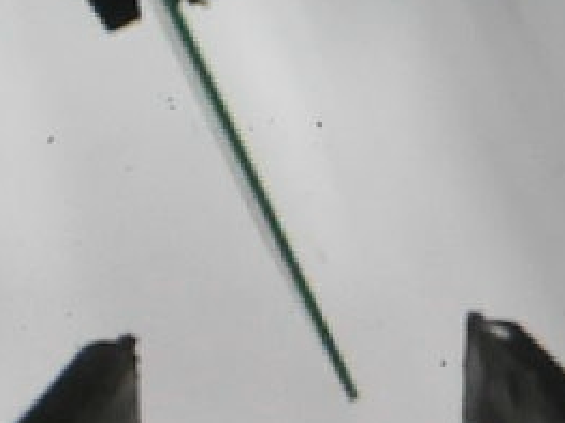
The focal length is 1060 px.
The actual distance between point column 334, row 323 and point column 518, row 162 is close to 8.4cm.
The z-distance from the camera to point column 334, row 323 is 30.9cm.
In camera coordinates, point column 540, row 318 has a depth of 31.8cm.
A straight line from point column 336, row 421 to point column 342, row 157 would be 8.3cm long.
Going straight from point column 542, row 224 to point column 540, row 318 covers 3.2cm.
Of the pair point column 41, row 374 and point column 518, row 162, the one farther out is point column 518, row 162.
